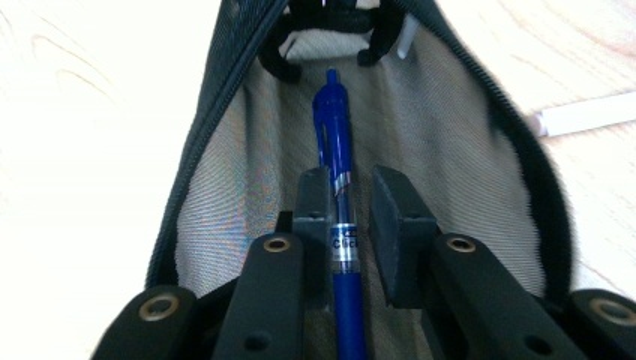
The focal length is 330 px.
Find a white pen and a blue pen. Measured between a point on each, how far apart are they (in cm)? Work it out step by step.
White pen: pixel (593, 113), depth ≈ 14.1 cm
Blue pen: pixel (335, 126), depth ≈ 13.9 cm
Difference in the image plane ≈ 11.3 cm
Depth difference = 14.1 - 13.9 = 0.2 cm
Straight-line distance = √(difference in the image plane² + depth difference²) = √(11.3² + 0.2²) = 11.3 cm
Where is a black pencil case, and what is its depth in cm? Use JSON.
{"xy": [467, 150], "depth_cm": 15.2}
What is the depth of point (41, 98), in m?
0.174
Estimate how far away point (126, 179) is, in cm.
16.1
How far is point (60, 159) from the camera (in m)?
0.166
